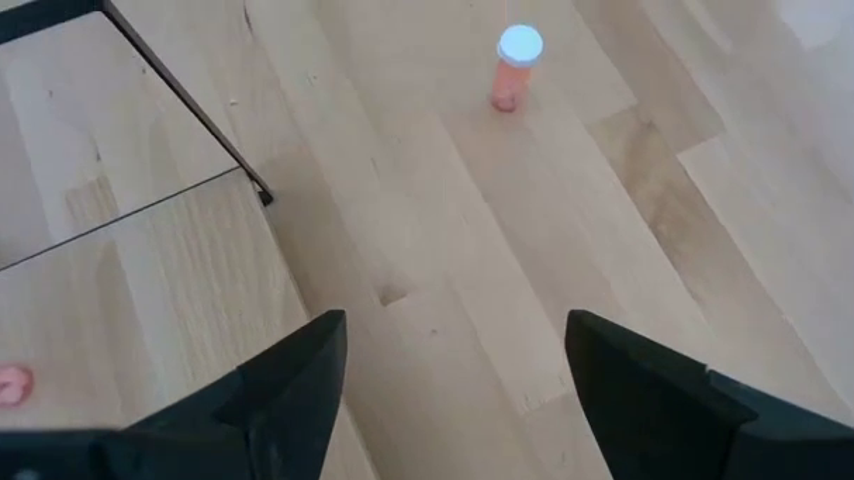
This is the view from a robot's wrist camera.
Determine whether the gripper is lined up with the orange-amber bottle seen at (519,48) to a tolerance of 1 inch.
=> Nope.
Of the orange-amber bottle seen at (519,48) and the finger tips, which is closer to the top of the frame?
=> The orange-amber bottle seen at (519,48).
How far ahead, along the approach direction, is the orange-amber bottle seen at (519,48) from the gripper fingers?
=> 0.212 metres.
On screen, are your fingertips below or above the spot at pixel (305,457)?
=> Above.
